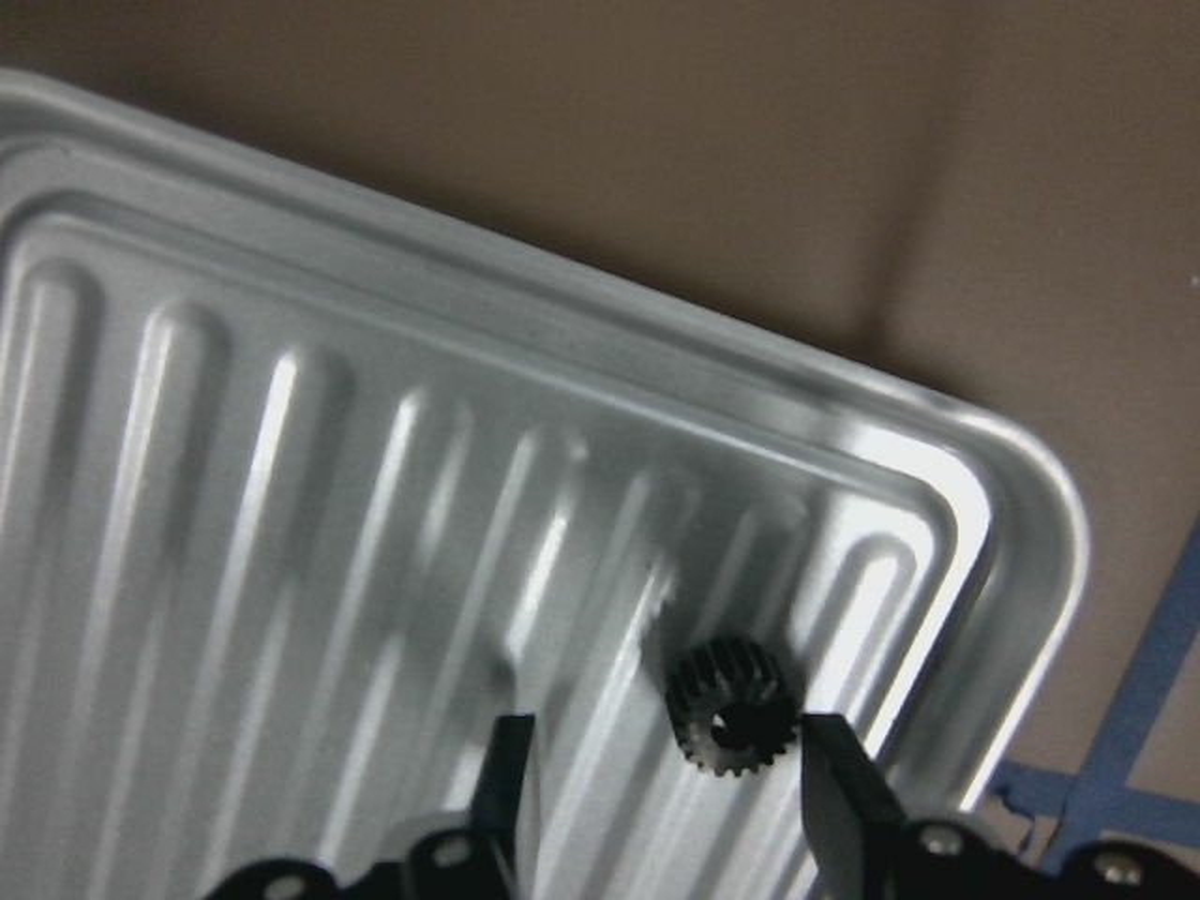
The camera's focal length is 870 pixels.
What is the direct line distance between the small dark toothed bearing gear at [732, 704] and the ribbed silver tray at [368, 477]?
7.1 cm
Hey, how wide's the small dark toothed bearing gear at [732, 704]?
2.0 cm
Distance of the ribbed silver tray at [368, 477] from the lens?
14.4 cm
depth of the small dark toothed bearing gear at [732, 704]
14.3 cm
